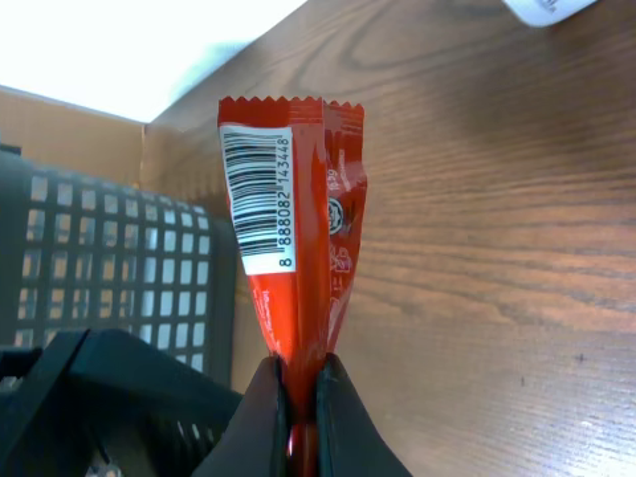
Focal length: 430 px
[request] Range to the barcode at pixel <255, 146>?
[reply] Depth: 9.1 centimeters.
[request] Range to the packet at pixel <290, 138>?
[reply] Depth: 9.1 centimeters.
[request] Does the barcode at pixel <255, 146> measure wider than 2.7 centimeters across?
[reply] no
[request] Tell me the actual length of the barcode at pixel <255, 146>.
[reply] Looks like 3.0 centimeters.
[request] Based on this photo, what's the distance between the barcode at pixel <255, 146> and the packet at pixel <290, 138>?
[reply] That's roughly 0.8 centimeters.
